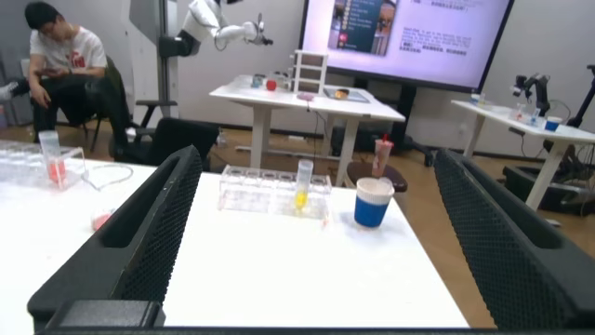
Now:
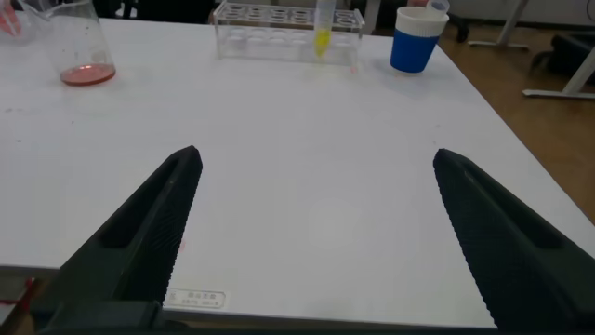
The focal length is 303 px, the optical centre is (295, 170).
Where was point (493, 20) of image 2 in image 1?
[453, 149]
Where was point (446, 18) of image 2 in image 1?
[392, 191]
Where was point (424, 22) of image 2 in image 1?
[376, 195]
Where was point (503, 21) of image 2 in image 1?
[461, 150]
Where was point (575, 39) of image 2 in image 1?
[521, 171]
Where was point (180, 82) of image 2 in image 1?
[187, 232]
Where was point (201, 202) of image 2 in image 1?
out of view
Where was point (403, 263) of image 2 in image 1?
out of view
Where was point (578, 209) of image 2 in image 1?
out of view
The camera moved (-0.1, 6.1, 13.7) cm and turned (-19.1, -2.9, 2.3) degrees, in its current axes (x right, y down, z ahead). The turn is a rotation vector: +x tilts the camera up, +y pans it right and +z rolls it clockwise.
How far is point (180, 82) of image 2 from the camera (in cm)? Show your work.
Same point in image 1: (187, 232)
Lens distortion: small
With the camera's turn undone = (187, 232) rotated by (19.1, 2.9, -2.3) degrees = (206, 134)
Parallax in y = 134 - 82 = 52 px
Pixels from centre = 134 - 170 = -36 px
Depth = (focal length * move down - pixels from centre * move ahead) / parallax = (303 * 6.1 - (-36) * 13.7) / 52 = (1848.3 - (-493.2)) / 52 = 2341.5 / 52 = 45.0 cm
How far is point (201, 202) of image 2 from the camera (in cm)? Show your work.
Same point in image 1: out of view, so can't triangulate
Depth by eye ≈ 28.5 cm
